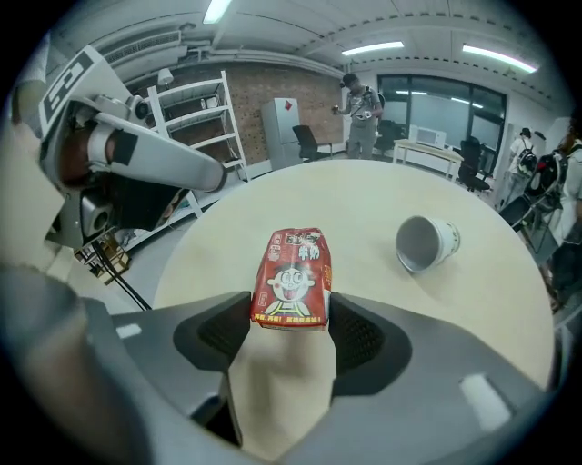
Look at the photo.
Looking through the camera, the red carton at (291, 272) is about 4 in away.
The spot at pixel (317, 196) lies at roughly 14 in from the camera.
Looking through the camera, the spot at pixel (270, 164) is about 117 in away.
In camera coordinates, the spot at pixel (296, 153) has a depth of 103 in.
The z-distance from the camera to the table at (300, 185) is 16 in.
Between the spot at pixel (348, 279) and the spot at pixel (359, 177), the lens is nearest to the spot at pixel (348, 279).
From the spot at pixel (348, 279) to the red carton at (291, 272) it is 4 in.
